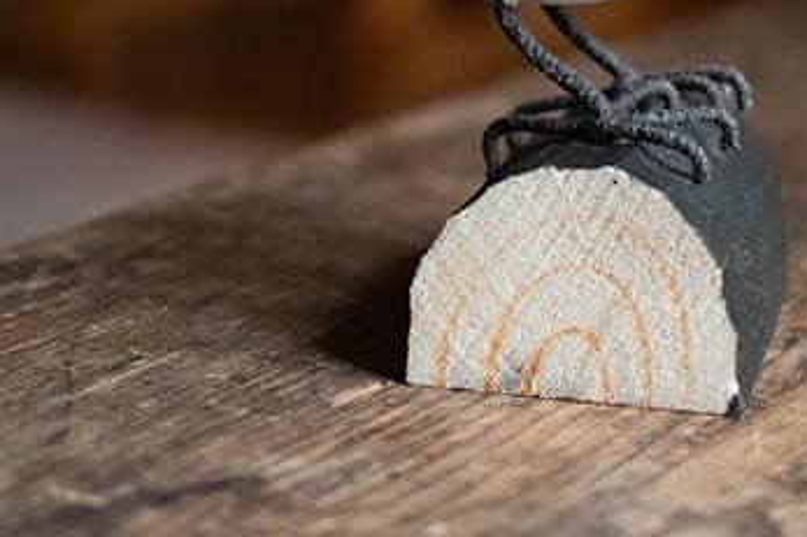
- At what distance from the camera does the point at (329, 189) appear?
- Roughly 43.7cm.
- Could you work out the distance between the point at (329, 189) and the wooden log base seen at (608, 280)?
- Roughly 9.8cm.
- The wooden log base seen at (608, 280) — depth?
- Roughly 34.8cm.
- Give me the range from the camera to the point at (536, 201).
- Roughly 34.9cm.
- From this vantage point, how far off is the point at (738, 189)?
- Roughly 36.3cm.
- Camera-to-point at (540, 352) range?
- Roughly 35.0cm.
